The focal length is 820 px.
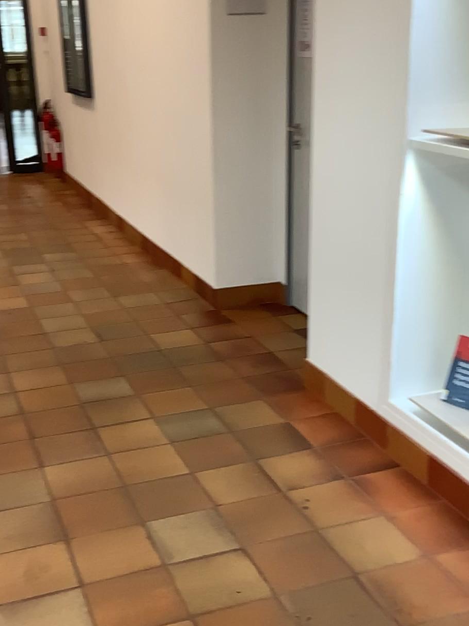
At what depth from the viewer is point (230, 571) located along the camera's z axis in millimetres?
2425

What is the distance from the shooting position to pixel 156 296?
4972 millimetres

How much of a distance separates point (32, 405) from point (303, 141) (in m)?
2.10

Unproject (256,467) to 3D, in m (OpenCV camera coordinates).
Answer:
(0.08, 0.56, 3.01)

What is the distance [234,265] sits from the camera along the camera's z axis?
4.74m

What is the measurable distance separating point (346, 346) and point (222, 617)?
4.78 feet

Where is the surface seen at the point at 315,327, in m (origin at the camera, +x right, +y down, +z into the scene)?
(0.35, 0.06, 3.63)

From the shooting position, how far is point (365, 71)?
3050 mm

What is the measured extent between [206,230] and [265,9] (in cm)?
123

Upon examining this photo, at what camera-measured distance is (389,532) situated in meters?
2.61

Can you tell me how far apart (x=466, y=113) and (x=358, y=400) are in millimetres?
1236

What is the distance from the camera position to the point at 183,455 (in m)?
3.09

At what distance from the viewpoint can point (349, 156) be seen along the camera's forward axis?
3213 millimetres

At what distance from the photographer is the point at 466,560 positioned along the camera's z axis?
97.3 inches

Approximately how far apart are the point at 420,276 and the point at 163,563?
1.34 meters

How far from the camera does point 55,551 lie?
98.5 inches

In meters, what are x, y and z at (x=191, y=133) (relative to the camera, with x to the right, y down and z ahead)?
(-0.26, -1.08, 4.96)
